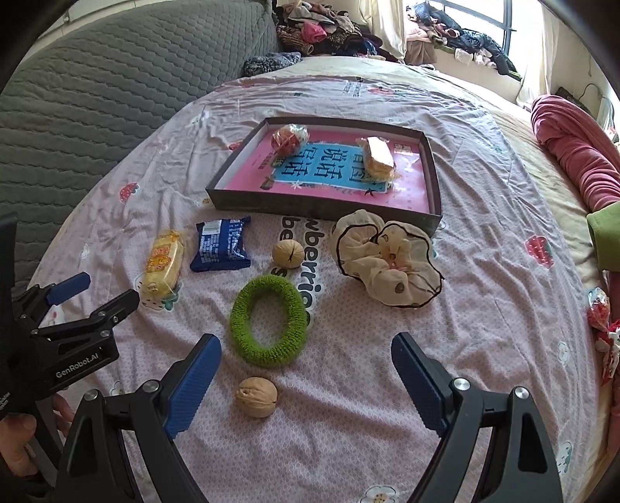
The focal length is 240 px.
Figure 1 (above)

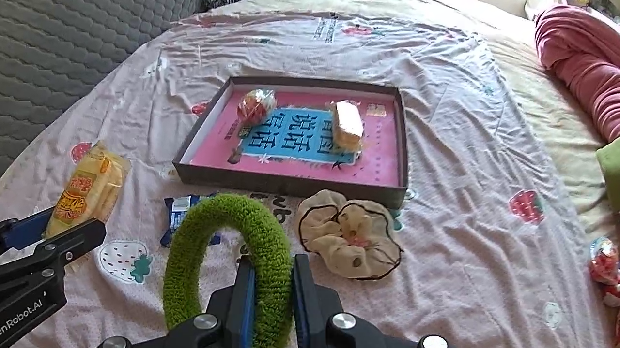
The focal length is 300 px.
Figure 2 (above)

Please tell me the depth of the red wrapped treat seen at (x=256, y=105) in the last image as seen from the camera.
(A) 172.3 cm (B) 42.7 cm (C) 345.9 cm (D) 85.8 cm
(B)
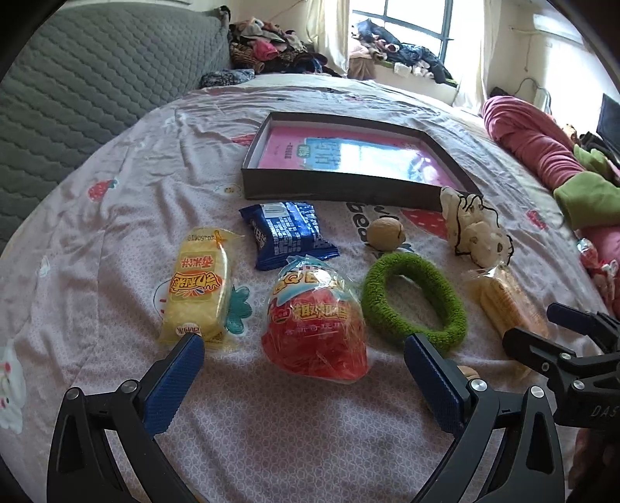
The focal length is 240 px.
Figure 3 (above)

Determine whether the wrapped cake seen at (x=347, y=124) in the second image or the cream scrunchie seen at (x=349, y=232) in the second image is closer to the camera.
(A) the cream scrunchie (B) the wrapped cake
(A)
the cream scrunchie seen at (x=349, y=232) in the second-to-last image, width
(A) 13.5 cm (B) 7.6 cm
(B)
